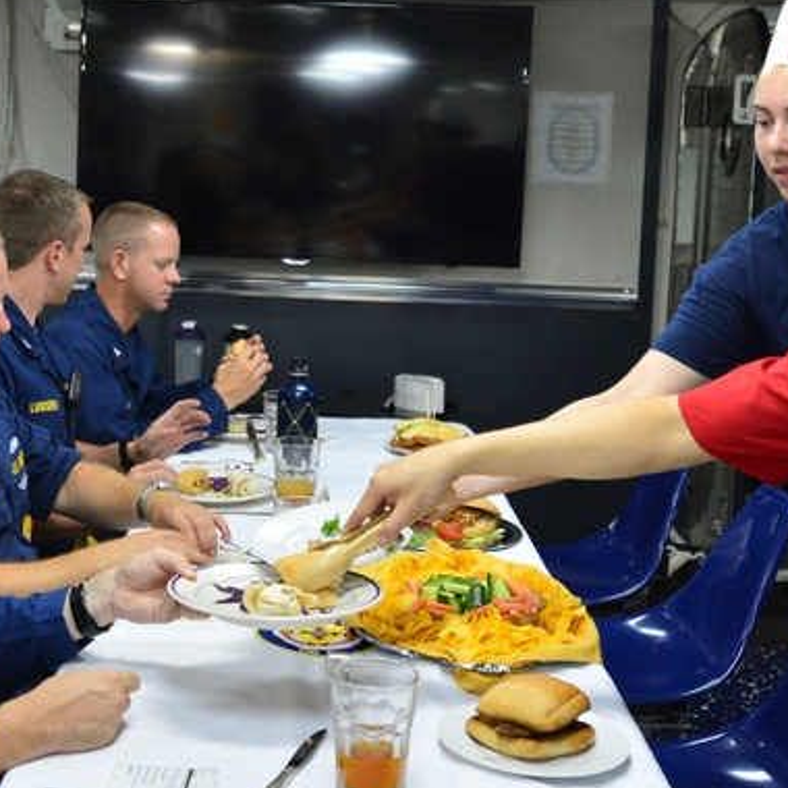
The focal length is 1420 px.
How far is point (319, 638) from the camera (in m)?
2.30
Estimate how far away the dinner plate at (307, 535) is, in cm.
286.1
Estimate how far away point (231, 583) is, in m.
2.23
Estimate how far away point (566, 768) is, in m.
1.86
